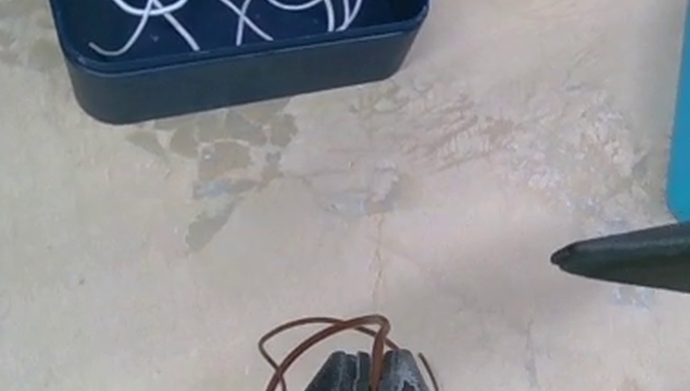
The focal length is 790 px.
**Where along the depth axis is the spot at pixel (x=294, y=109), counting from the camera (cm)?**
44.4 centimeters

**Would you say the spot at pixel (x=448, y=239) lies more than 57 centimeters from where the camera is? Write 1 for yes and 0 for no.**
0

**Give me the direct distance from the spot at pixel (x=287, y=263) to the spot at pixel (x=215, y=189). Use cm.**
5.4 centimeters

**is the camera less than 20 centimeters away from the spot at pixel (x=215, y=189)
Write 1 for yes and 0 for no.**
0

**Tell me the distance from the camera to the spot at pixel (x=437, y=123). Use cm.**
45.8 centimeters

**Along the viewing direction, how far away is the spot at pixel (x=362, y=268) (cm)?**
42.0 centimeters

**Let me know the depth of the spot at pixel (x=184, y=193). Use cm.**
41.7 centimeters

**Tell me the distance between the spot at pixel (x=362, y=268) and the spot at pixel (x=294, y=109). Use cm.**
9.7 centimeters

